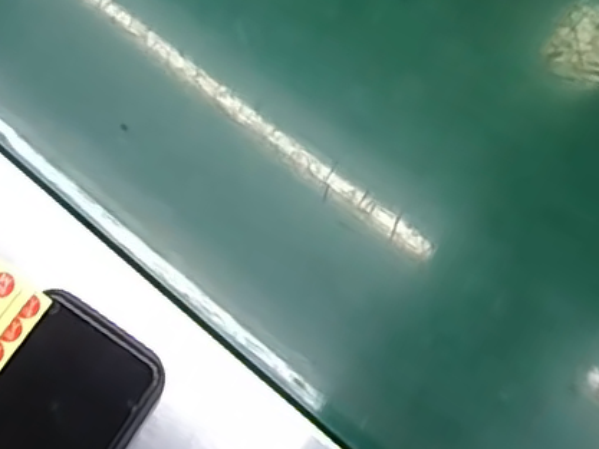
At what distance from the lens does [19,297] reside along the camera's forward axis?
0.387 m

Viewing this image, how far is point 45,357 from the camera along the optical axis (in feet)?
1.277

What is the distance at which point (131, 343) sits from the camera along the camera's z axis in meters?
0.405

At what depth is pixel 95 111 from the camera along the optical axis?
48.6cm

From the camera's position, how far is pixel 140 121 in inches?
18.93

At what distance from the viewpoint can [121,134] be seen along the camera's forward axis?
47.8 centimetres
